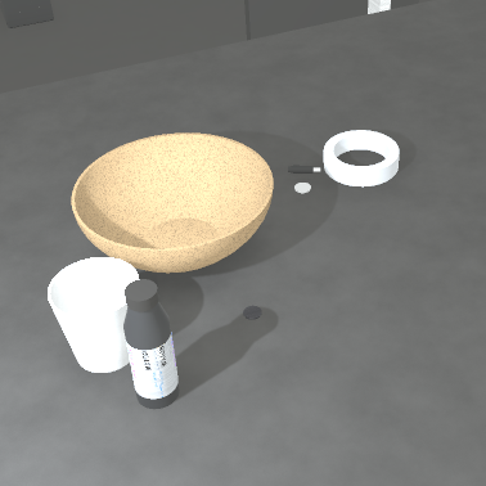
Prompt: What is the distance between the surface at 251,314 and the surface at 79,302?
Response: 7.3 inches.

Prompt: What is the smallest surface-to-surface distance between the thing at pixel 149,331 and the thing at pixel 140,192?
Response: 3.8 inches.

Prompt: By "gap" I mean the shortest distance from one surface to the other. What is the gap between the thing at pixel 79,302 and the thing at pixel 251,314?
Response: 4.6 inches.

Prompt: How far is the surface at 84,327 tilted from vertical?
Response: 9 degrees.

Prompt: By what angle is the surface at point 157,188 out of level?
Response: 44 degrees.

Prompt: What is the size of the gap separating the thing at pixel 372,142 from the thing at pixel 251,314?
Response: 10.1 inches.

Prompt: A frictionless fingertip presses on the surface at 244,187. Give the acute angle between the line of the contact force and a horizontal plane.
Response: 38 degrees.

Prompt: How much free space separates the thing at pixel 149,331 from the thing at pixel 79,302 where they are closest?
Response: 0.7 inches.

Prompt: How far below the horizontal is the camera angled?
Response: 39 degrees.

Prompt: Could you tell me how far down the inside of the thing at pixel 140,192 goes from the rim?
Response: 3.3 inches.

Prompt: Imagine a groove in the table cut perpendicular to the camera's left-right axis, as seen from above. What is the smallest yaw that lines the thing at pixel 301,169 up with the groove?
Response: 82 degrees.

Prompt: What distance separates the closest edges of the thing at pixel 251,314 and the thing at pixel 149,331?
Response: 4.4 inches.

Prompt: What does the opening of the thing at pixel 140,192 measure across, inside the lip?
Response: 8.9 inches.

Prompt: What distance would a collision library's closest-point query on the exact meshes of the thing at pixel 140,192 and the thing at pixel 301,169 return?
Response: 3.9 inches.

